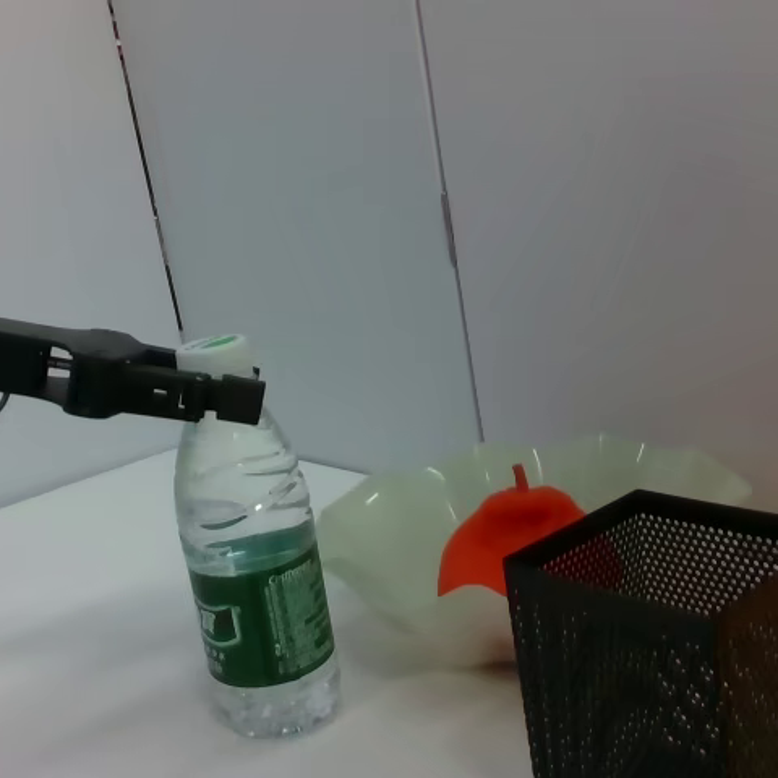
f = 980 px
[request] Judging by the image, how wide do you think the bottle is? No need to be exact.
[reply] 6 centimeters.
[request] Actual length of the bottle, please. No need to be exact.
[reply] 14 centimeters.
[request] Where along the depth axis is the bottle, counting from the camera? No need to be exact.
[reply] 42 centimeters.
